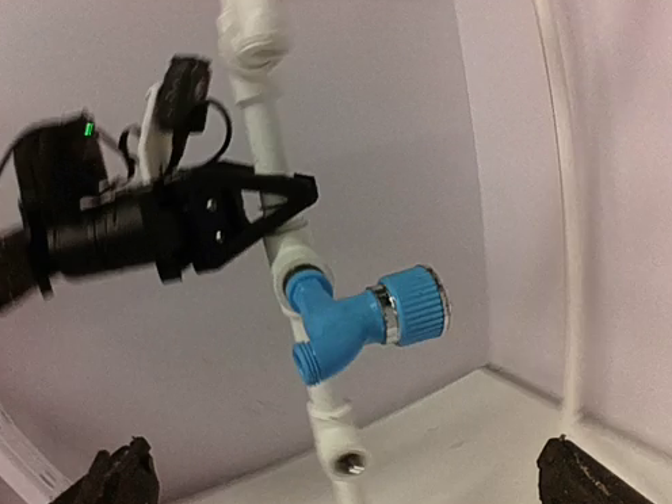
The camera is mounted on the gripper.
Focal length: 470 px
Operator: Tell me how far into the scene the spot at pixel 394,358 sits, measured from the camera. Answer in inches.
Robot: 33.4 inches, roughly.
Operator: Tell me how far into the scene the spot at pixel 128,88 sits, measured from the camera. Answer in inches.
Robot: 21.9 inches, roughly.
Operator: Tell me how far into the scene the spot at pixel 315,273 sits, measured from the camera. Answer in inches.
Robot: 10.8 inches, roughly.
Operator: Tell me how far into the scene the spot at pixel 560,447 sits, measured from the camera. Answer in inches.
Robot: 3.5 inches, roughly.
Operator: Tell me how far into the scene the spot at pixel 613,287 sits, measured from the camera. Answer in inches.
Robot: 25.3 inches, roughly.
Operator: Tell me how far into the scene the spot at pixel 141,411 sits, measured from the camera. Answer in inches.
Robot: 25.8 inches, roughly.
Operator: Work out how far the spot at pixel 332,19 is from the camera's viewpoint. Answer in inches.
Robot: The depth is 26.3 inches.
